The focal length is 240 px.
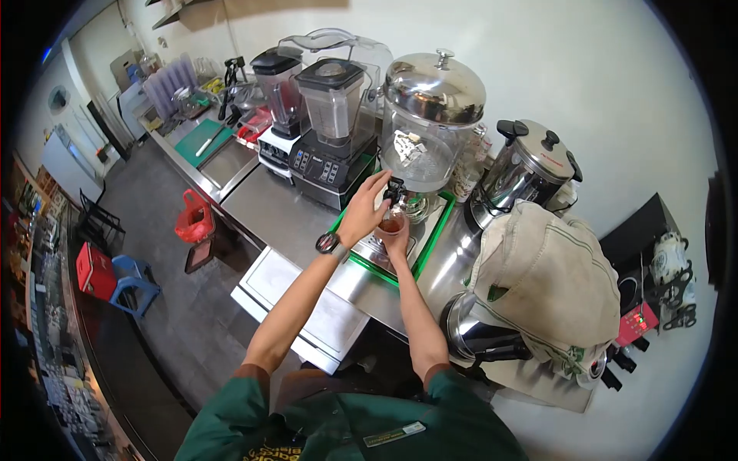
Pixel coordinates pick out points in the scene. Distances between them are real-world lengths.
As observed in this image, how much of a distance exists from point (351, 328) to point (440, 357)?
35.4cm

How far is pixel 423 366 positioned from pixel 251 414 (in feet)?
1.041

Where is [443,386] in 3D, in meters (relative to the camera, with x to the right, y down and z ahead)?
(0.127, 0.250, 0.304)

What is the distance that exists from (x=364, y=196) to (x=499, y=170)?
46.5 centimetres

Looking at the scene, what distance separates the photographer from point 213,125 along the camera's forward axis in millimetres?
1048

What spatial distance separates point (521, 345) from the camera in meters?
0.302

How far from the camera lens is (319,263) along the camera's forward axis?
0.401 meters

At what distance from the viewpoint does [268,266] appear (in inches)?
29.96

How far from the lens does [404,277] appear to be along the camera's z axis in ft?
1.808

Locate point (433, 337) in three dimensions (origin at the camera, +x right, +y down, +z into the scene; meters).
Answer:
(0.137, 0.210, 0.419)

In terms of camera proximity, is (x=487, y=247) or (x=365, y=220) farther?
(x=365, y=220)

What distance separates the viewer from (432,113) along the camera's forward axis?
1.343ft

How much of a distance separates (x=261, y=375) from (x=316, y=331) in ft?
1.408

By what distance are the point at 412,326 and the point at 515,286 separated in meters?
0.256

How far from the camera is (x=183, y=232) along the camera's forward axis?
1109 mm

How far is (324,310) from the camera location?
2.312ft

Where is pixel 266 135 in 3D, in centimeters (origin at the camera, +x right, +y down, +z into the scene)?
(-36.1, -35.5, 76.8)

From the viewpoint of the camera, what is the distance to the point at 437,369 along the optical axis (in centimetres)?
35.4

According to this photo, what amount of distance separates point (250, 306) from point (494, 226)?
0.739m
